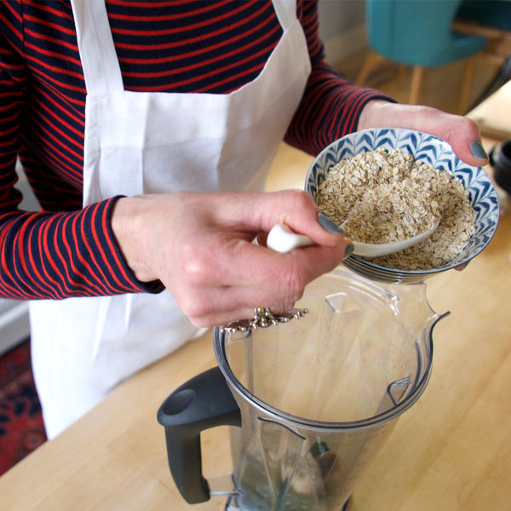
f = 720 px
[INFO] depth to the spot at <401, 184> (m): 0.46
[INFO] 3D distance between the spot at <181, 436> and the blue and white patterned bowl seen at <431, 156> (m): 0.24
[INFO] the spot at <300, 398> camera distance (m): 0.51
